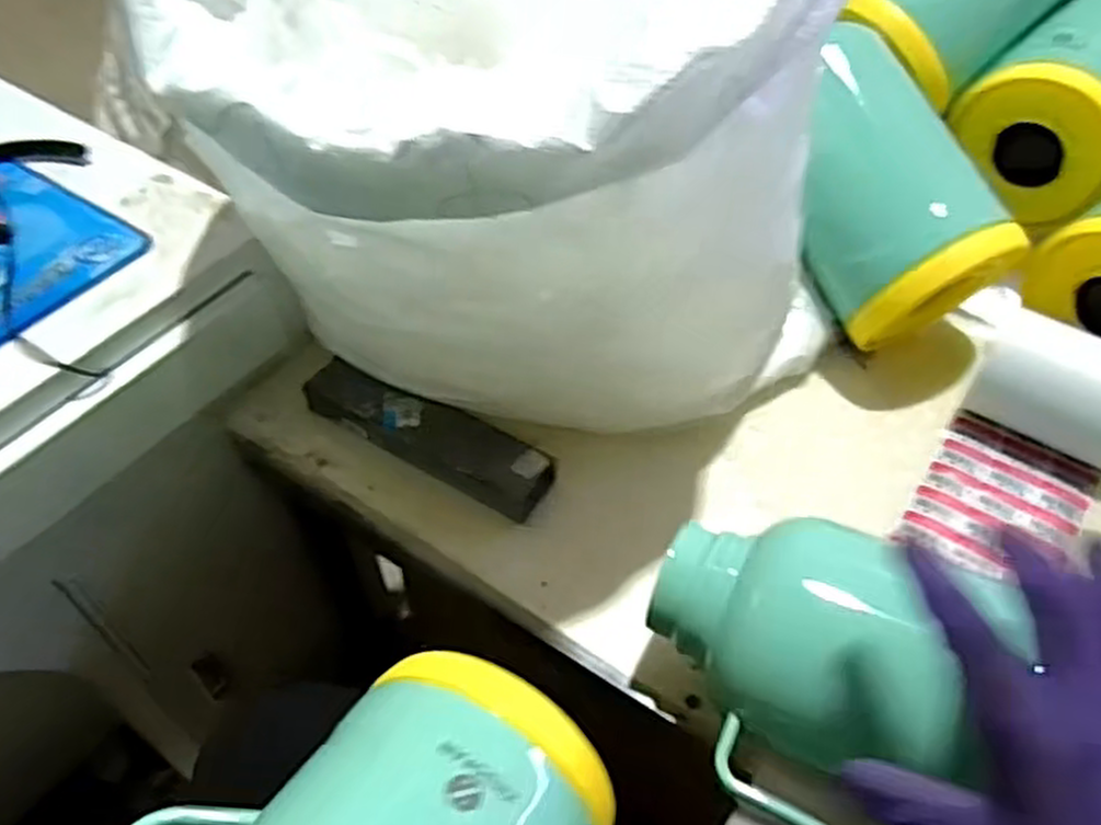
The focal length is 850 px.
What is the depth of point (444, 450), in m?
0.615
